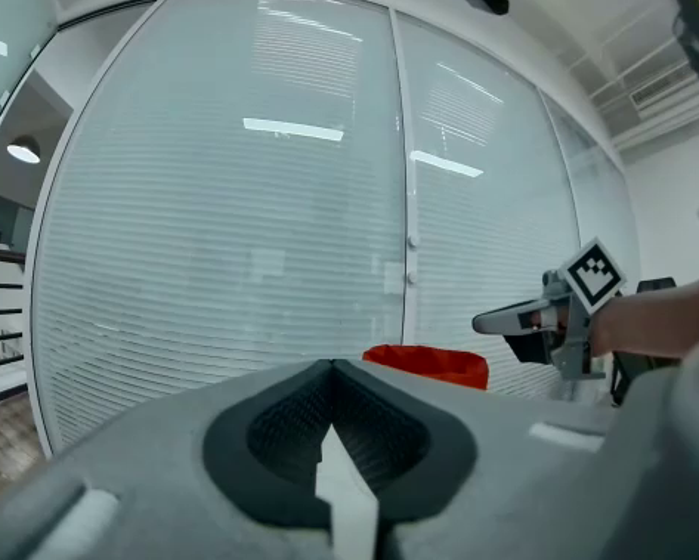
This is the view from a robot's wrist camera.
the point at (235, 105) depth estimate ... 45.1 cm
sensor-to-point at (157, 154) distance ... 39.7 cm
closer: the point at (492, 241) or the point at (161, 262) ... The point at (161, 262)
